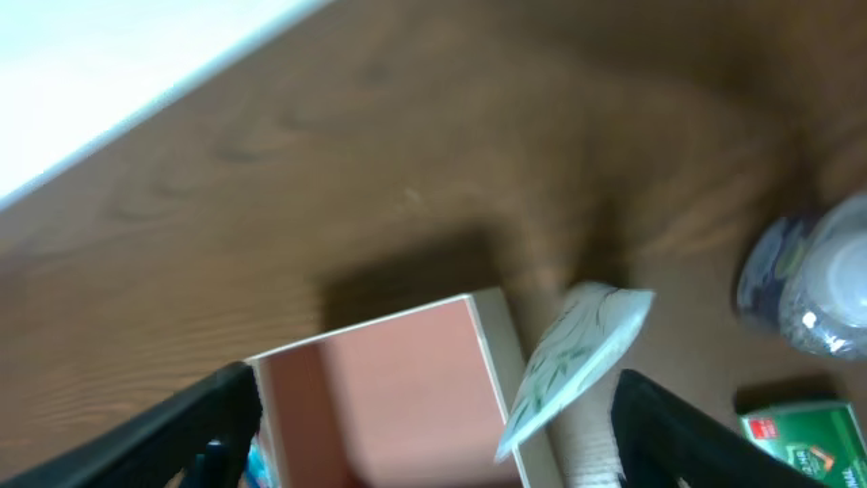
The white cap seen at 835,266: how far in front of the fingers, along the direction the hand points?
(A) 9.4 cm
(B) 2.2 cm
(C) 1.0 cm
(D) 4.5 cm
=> A
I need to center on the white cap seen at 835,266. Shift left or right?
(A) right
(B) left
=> A
